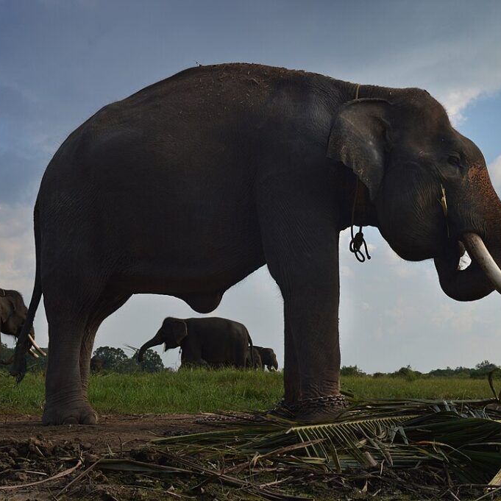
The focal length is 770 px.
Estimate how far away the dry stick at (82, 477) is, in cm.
347.5
